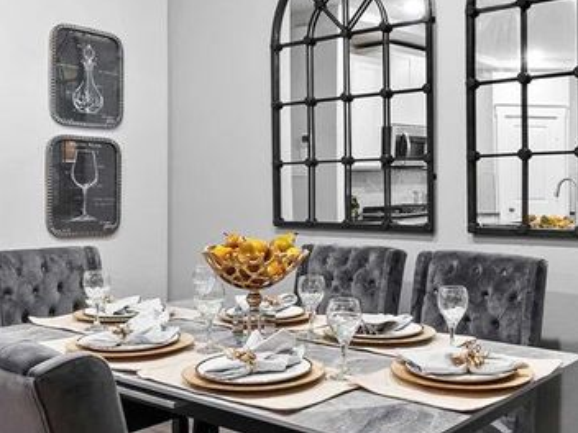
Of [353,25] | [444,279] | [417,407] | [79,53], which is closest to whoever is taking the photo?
[417,407]

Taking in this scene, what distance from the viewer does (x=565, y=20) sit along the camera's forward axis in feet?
8.29

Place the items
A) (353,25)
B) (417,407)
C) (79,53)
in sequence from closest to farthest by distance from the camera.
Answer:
(417,407)
(353,25)
(79,53)

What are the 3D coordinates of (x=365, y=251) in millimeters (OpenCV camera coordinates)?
(295, 134, 2850)

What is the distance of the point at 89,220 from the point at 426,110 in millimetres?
1797

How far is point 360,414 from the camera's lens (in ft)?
4.91

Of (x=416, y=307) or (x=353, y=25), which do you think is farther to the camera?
(x=353, y=25)

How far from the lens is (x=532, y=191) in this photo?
263 cm

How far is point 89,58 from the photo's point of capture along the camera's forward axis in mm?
3795

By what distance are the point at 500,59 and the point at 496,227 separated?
2.03 feet

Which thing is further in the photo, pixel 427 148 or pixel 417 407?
pixel 427 148

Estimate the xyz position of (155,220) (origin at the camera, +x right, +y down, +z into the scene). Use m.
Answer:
(-0.70, 0.02, 4.10)

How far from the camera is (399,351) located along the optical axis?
2.00 m

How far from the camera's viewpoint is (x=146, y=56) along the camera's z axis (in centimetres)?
406

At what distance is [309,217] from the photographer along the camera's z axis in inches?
134

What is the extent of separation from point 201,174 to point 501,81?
1778mm

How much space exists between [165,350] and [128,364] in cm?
12

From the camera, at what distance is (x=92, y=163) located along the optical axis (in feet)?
12.5

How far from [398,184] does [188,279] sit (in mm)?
1434

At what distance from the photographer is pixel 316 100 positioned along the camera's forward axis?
335 cm

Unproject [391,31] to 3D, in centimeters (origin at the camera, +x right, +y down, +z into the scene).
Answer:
(42, -75, 304)

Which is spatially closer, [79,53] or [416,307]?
[416,307]

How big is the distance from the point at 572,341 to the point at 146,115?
250 centimetres
